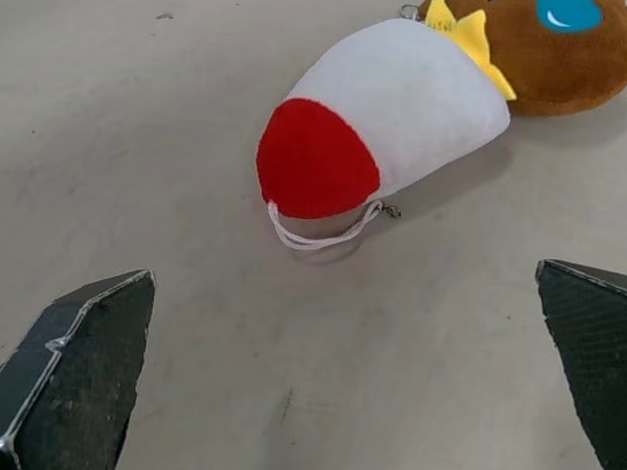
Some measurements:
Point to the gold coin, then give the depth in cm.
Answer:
No gold coin visible
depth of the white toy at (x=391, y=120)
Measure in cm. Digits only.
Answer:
18.0
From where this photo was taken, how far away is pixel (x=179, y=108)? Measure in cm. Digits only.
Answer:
22.2
